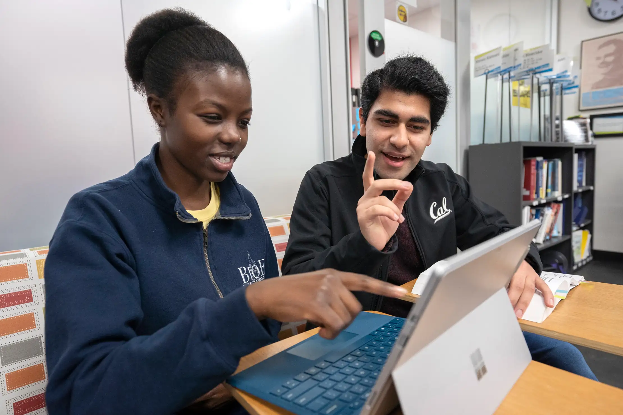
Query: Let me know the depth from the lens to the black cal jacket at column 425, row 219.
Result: I'd estimate 900 millimetres.
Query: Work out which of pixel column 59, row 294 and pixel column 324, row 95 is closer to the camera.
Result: Pixel column 59, row 294, I think.
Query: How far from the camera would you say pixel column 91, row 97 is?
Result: Close to 912 millimetres.
